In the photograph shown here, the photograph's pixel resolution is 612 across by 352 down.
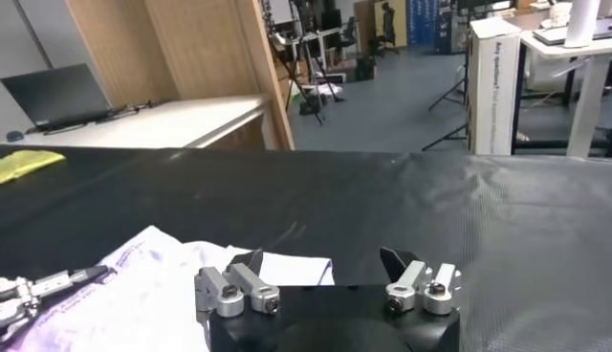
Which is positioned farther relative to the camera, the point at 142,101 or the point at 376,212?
the point at 142,101

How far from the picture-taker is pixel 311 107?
3.663m

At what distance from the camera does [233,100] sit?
1.350m

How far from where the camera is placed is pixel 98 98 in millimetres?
1559

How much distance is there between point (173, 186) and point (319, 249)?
1.256ft

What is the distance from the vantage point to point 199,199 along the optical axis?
1.825ft

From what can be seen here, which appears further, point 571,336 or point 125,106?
point 125,106

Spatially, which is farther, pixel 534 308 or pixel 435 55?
pixel 435 55

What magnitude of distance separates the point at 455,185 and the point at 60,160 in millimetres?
1124

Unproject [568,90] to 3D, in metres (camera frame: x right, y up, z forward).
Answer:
(2.255, 0.786, 2.691)

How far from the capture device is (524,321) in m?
0.255

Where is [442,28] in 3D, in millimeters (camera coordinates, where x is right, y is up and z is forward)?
(2499, 2838, 5789)

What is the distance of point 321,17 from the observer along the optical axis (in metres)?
5.820

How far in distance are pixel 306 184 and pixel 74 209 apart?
0.477m

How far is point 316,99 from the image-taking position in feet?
12.793

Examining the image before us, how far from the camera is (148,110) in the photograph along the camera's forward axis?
1.528 metres

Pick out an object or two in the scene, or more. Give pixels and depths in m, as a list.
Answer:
- shirt [162, 276]: 0.315 m

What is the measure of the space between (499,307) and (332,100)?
4073 mm
